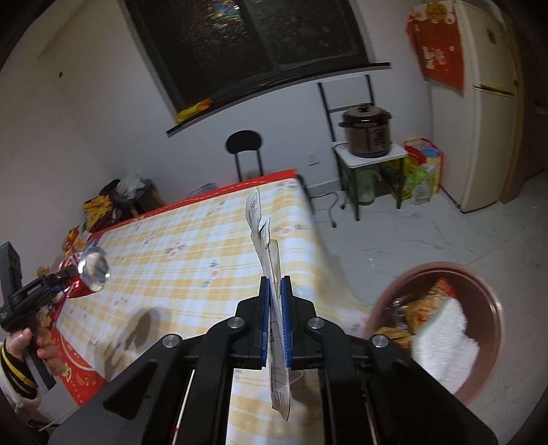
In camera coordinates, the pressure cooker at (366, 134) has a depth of 923 millimetres.
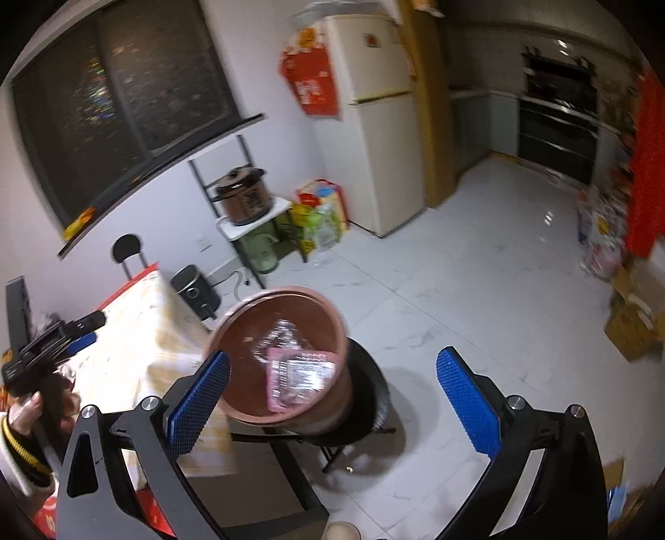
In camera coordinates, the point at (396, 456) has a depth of 741 millimetres.
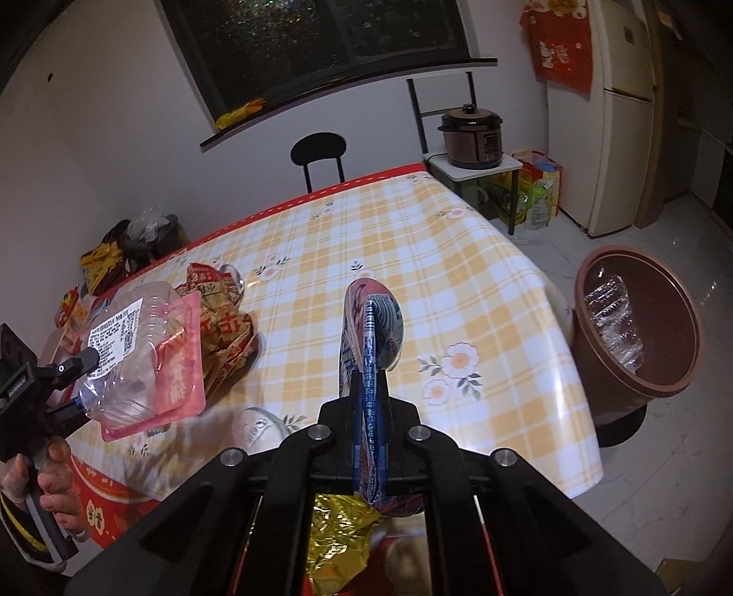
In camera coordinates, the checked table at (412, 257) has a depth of 377 millimetres.
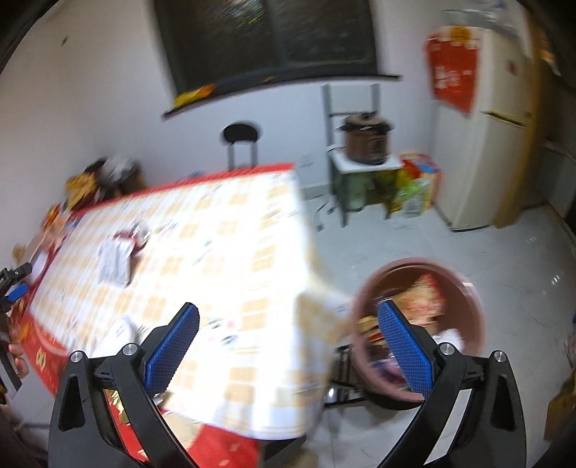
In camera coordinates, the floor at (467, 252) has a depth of 1097 millimetres.
